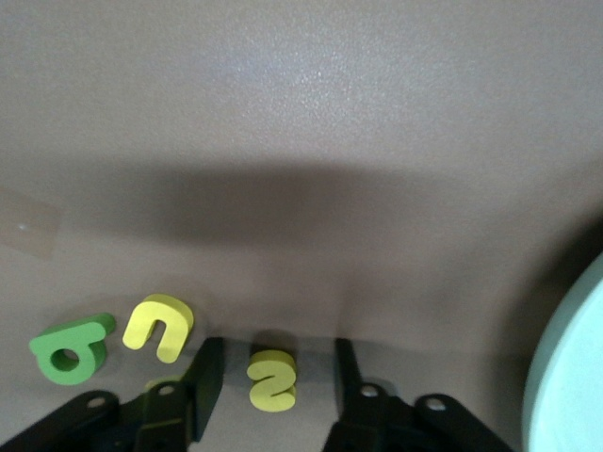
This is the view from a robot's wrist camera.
point (x=23, y=249) depth value:
0.145 m
measured distance point (x=437, y=281) to point (x=159, y=62):
0.134 m
lens-to-point (x=307, y=179) distance:
0.139 m
camera depth of point (x=59, y=144):
0.136 m
closest between point (x=159, y=62) and point (x=235, y=403):
point (x=159, y=62)
point (x=437, y=281) depth:
0.148 m
point (x=350, y=199) camera range:
0.140 m
